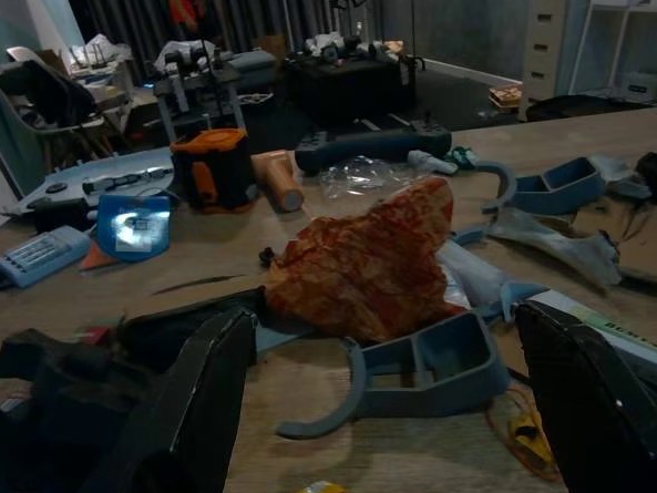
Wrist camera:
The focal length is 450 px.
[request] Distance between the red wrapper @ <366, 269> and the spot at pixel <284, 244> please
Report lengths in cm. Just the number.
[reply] 15.8
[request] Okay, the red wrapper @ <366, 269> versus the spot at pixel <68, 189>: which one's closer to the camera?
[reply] red wrapper @ <366, 269>
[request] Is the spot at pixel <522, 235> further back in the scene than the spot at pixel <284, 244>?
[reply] No
